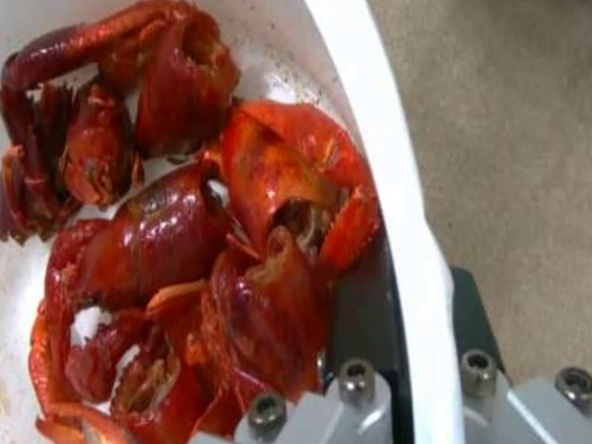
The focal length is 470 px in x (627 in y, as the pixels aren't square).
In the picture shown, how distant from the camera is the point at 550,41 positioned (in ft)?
2.00

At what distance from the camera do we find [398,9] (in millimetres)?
721

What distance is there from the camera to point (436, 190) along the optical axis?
690mm

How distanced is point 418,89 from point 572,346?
1.184ft

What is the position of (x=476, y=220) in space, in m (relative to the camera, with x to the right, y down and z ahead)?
(0.271, -0.002, 0.662)

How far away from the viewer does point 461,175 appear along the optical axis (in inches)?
26.45

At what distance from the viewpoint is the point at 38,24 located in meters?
0.21

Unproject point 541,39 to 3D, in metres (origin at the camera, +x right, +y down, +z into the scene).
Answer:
(0.350, -0.196, 0.617)

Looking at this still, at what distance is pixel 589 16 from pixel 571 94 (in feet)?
0.27

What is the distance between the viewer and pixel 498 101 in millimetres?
646

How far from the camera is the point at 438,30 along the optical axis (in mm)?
689

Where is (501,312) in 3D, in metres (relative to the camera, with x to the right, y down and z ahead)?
(0.303, 0.100, 0.646)

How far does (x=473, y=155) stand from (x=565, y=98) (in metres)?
0.14

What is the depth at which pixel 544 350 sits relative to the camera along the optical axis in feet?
2.03

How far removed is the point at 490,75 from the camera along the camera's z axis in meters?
0.65

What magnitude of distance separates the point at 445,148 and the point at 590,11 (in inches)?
9.51
